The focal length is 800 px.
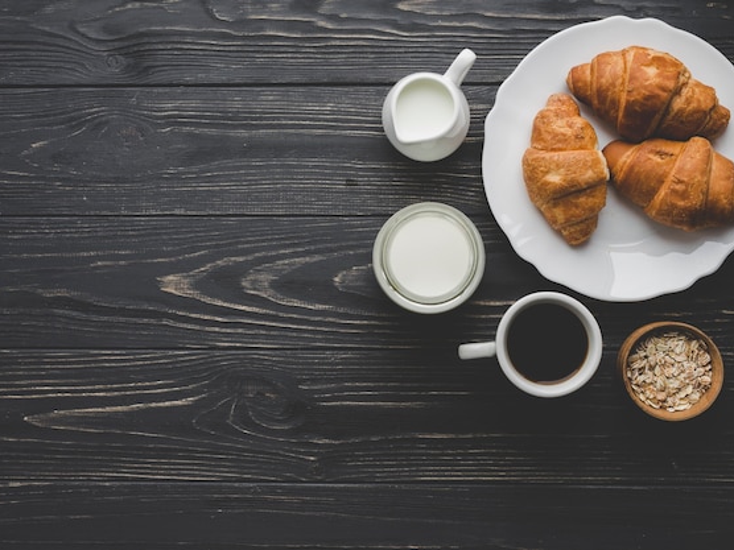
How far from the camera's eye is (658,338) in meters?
1.10

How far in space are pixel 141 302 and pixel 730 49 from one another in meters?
0.93

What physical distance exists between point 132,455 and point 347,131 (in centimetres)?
57

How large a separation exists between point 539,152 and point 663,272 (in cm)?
24

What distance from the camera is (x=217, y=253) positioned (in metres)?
1.18

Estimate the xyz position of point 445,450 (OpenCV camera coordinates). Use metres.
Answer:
(0.11, 0.25, 1.16)

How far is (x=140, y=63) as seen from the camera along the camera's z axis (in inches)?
47.1

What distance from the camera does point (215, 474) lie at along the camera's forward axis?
1172 millimetres

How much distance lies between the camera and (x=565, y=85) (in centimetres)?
110

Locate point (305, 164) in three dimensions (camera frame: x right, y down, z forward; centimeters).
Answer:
(-9, -16, 117)

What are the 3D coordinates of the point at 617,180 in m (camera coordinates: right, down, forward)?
(0.34, -0.13, 1.08)

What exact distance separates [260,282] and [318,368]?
150 millimetres

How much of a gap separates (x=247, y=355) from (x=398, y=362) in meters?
0.22

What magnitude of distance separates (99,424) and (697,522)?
34.4 inches

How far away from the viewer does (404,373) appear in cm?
116

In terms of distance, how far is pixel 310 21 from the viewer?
3.88 ft

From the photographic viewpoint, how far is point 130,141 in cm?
119

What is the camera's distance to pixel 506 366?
1.03 metres
